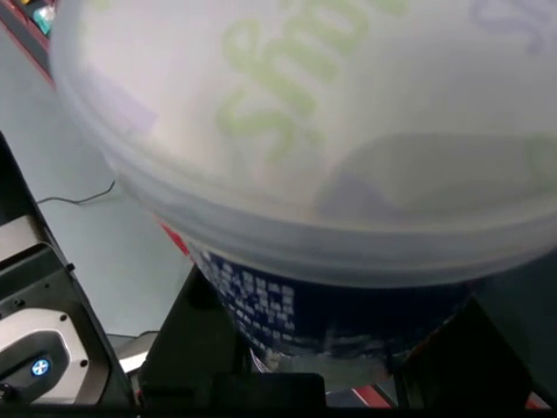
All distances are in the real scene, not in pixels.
the point at 110,275 ↔ the point at 22,58 distance:
1.33m
distance camera to the point at 67,237:
1.36m
the point at 40,146 farther than the point at 5,177 by:
1.06m
the point at 6,179 distance from lens:
0.51m
the point at 17,67 depth from viewpoint:
1.84m
foreground pick, the point at 22,58 vs the point at 110,275:
the point at 110,275
